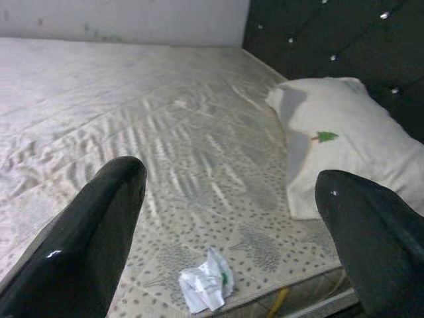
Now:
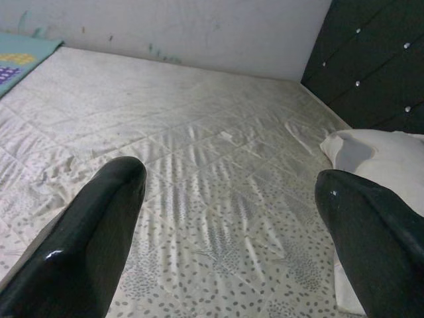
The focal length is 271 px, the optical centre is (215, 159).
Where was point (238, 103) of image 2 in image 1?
[186, 73]
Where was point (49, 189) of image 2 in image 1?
[19, 172]
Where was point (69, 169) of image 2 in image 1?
[34, 153]
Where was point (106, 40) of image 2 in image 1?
[36, 24]
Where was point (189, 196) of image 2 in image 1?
[156, 157]
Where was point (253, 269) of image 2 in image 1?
[222, 204]
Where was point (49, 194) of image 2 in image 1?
[20, 176]
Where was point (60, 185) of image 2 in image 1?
[29, 168]
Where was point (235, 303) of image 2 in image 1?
[211, 230]
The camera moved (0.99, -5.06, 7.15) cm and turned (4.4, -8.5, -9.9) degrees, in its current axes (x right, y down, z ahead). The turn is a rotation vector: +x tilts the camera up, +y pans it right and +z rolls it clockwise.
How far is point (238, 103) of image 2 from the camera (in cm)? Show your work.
In image 1: (186, 73)
Lens distortion: small
With the camera's turn undone = (186, 73) rotated by (-4.4, 8.5, 9.9) degrees = (239, 95)
Disparity in y = 95 - 103 = -8 px, too small to triangulate
Depth ≈ 108.9 cm
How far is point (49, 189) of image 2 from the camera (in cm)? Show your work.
In image 1: (19, 172)
Lens distortion: small
With the camera's turn undone = (19, 172) rotated by (-4.4, 8.5, 9.9) degrees = (73, 163)
Disparity in y = 163 - 189 = -26 px
Pixels from centre = 163 - 159 = 4 px
Depth = (focal length × move down - pixels from centre × move ahead) / disparity = (271 × (-5.06) - 4 × 7.15) / (-26) = (-1371.26 - 28.6) / (-26) = -1399.86 / (-26) = 53.8 cm
